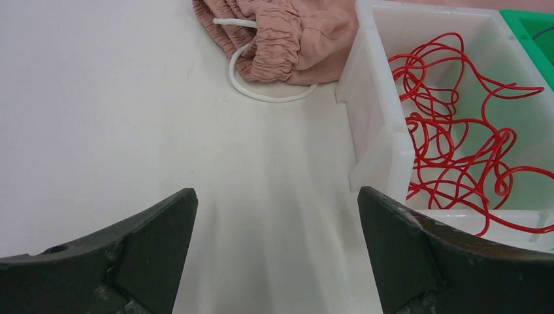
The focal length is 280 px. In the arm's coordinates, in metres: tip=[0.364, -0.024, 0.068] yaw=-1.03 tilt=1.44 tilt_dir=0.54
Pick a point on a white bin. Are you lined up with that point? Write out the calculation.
White bin: pixel (400, 25)
Going straight down, the gripper lands at: (273, 230)
Error right in the image ≈ 0.100 m
Error up in the image ≈ 0.150 m
Image right, in the arm's axes = (cos(yaw), sin(yaw)) = (cos(-1.03), sin(-1.03)) = (0.515, -0.857)
Image up, in the arm's axes = (-sin(yaw), cos(yaw)) = (0.857, 0.515)
Move = error right × image right + error up × image up = 0.100 × (0.515, -0.857) + 0.150 × (0.857, 0.515) = (0.180, -0.008) m
New position = tip + move = (0.364, -0.024) + (0.180, -0.008) = (0.544, -0.032) m
Distance to move = √(0.180² + (-0.008)²) = 0.180 m
Lined up (within 0.02 m)? 0.180 ≥ 0.02, so no
